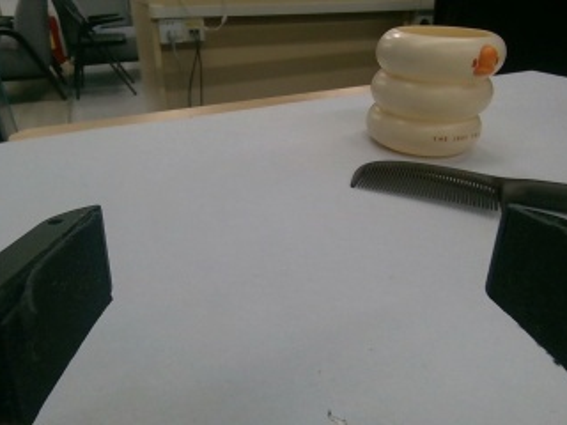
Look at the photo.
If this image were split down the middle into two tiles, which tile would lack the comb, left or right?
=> Left.
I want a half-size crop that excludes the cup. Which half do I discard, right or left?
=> Right.
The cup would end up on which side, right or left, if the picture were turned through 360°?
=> Right.
